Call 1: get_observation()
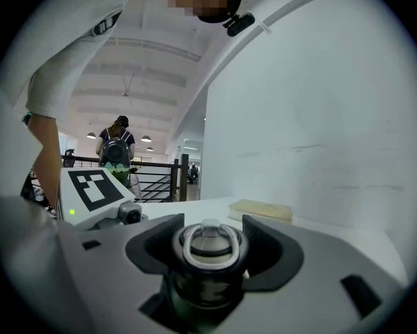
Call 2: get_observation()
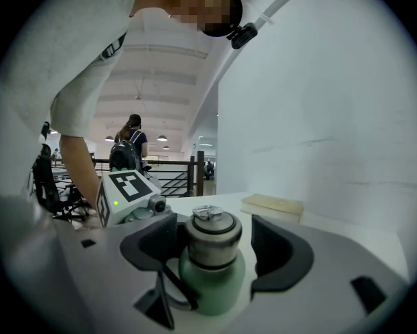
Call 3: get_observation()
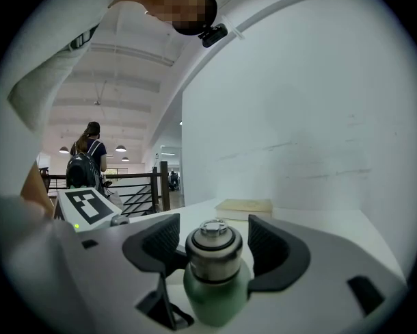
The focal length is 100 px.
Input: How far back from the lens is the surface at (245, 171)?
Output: The depth of the surface at (245, 171) is 0.56 meters.
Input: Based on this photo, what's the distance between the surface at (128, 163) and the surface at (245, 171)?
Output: The straight-line distance between the surface at (128, 163) and the surface at (245, 171) is 5.50 meters.
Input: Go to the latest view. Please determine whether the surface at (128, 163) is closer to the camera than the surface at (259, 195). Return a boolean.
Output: False
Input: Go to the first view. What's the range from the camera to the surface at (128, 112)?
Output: The surface at (128, 112) appears at a camera distance of 3.74 meters.
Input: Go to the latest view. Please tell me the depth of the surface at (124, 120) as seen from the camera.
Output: From the lens, the surface at (124, 120) is about 3.43 meters away.
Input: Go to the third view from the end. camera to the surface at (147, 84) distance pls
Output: The estimated depth of the surface at (147, 84) from the camera is 2.59 meters.
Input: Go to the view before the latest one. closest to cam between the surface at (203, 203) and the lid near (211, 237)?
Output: Out of the surface at (203, 203) and the lid near (211, 237), closest to the camera is the lid near (211, 237).
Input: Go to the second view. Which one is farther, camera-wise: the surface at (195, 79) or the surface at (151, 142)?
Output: Checking the surface at (195, 79) against the surface at (151, 142), the farther from the camera turns out to be the surface at (151, 142).
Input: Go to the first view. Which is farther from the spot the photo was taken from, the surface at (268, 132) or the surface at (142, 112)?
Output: As for the surface at (268, 132) and the surface at (142, 112), the farther away is the surface at (142, 112).
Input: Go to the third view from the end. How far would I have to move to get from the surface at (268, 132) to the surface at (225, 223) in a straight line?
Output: Between the surface at (268, 132) and the surface at (225, 223), the distance is 0.49 meters.
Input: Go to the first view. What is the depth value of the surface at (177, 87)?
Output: The surface at (177, 87) sits 3.01 meters from the camera.
